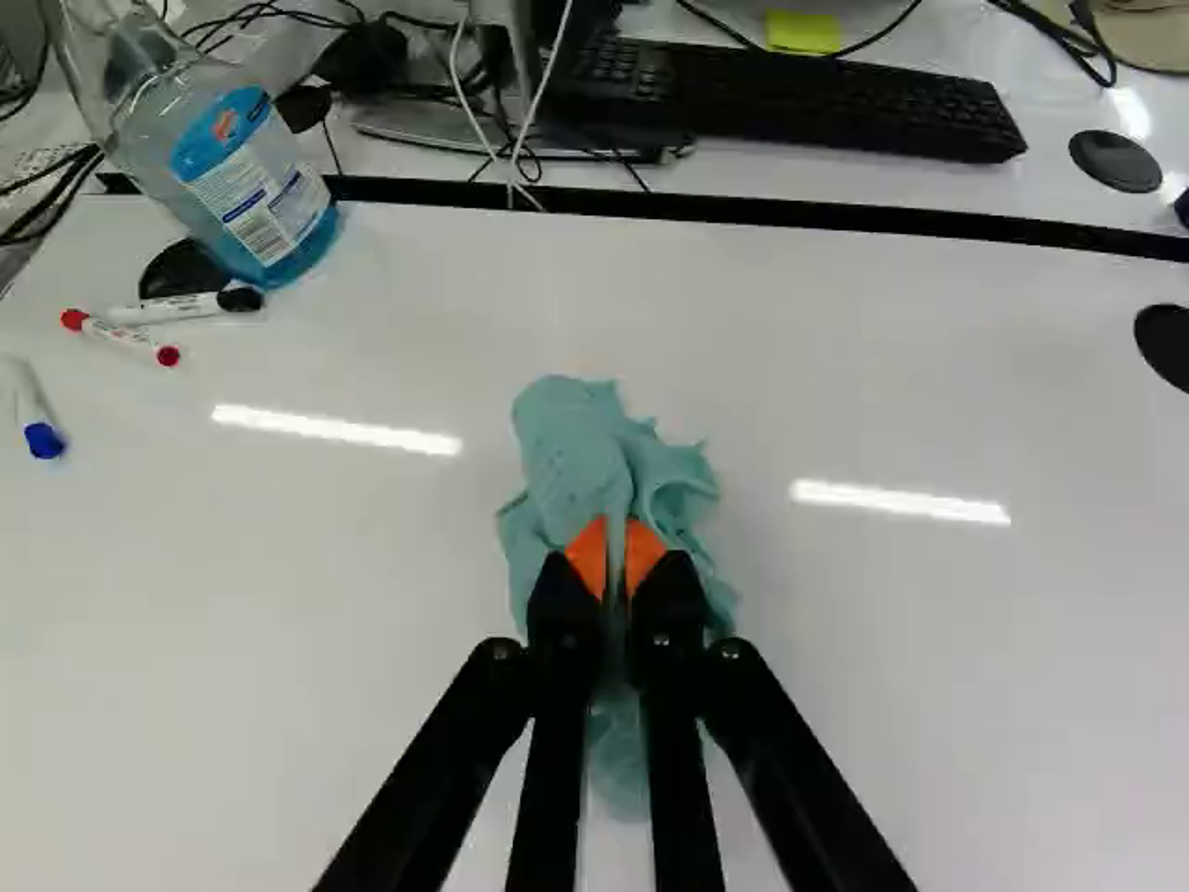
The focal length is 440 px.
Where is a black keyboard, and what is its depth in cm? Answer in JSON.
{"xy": [614, 82], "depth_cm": 40.5}
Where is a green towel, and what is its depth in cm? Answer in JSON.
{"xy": [597, 463], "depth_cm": 19.5}
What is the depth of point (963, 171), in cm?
40.0
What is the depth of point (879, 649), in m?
0.251
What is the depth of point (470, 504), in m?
0.293
